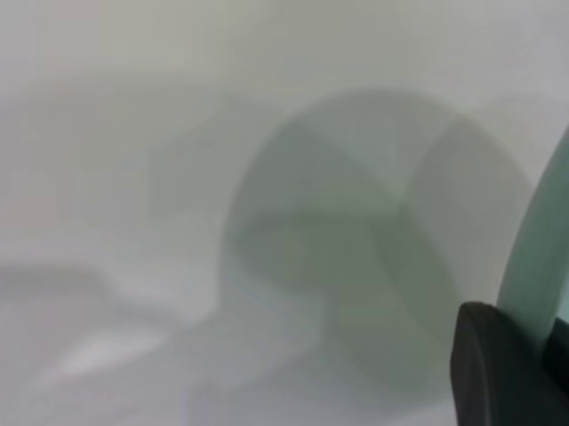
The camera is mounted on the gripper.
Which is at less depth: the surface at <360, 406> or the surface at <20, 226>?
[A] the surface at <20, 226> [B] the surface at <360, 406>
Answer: [A] the surface at <20, 226>
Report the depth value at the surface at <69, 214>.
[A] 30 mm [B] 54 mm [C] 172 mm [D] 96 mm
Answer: [C] 172 mm
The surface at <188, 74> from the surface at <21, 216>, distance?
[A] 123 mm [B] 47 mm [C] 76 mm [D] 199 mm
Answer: [C] 76 mm
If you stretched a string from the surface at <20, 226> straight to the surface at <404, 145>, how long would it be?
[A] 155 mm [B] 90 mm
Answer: [A] 155 mm
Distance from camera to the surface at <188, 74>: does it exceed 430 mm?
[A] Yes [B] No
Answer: [B] No
